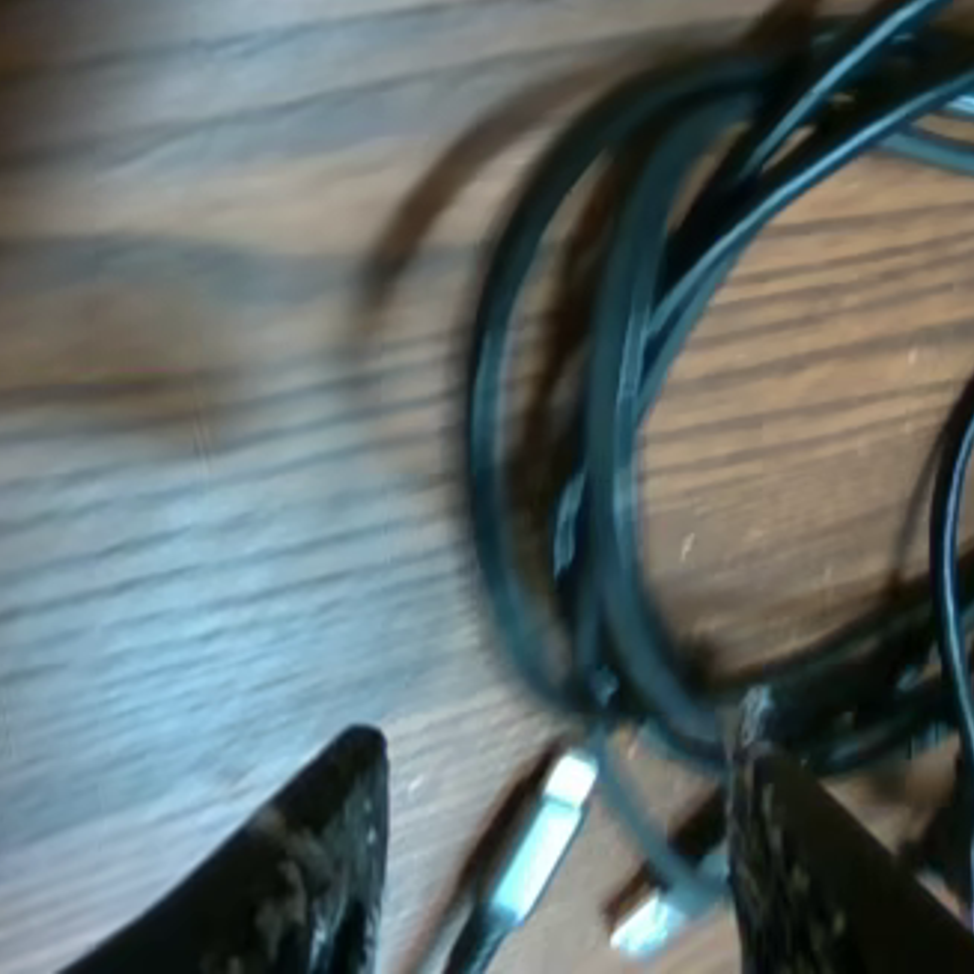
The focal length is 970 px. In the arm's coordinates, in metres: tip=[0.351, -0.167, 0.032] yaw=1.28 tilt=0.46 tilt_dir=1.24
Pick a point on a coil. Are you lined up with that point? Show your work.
Coil: pixel (606, 439)
Where the gripper would land: (423, 556)
Gap right in the image ≈ 0.023 m
Gap up in the image ≈ 0.016 m
Image right, in the arm's axes = (cos(yaw), sin(yaw)) = (cos(1.28), sin(1.28)) = (0.287, 0.958)
Image up, in the arm's axes = (-sin(yaw), cos(yaw)) = (-0.958, 0.287)
Move = gap right * image right + gap up * image up = 0.023 * (0.287, 0.958) + 0.016 * (-0.958, 0.287) = (-0.009, 0.027) m
Goal = tip + move = (0.351, -0.167) + (-0.009, 0.027) = (0.342, -0.140) m
Length of the move = sqrt((-0.009)^2 + 0.027^2) = 0.028 m
Lined up (within 0.02 m)? 0.028 >= 0.02, so no
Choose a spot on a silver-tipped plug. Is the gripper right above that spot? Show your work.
Silver-tipped plug: pixel (549, 814)
Where the gripper would land: (423, 556)
Gap right in the image ≈ 0.018 m
Gap up in the image ≈ -0.057 m
Image right, in the arm's axes = (cos(yaw), sin(yaw)) = (cos(1.28), sin(1.28)) = (0.287, 0.958)
Image up, in the arm's axes = (-sin(yaw), cos(yaw)) = (-0.958, 0.287)
Move = gap right * image right + gap up * image up = 0.018 * (0.287, 0.958) + (-0.057) * (-0.958, 0.287) = (0.060, 0.001) m
Goal = tip + move = (0.351, -0.167) + (0.060, 0.001) = (0.411, -0.166) m
Length of the move = sqrt(0.060^2 + 0.001^2) = 0.060 m
Lined up (within 0.02 m)? 0.060 >= 0.02, so no
